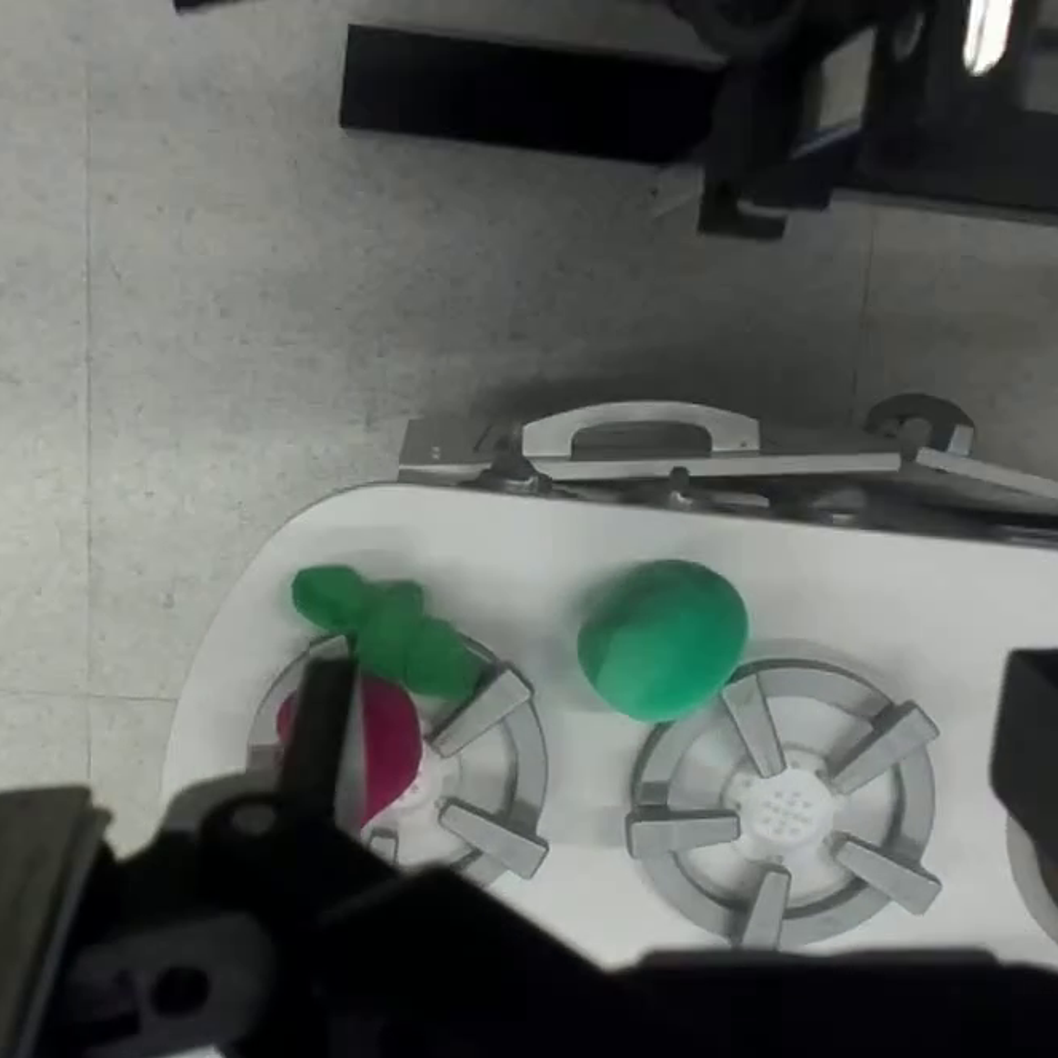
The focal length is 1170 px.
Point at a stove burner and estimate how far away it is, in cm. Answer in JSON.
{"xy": [784, 787], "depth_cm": 51.2}
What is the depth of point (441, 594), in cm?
51.1
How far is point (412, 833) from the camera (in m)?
0.52
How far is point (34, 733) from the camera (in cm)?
103.8
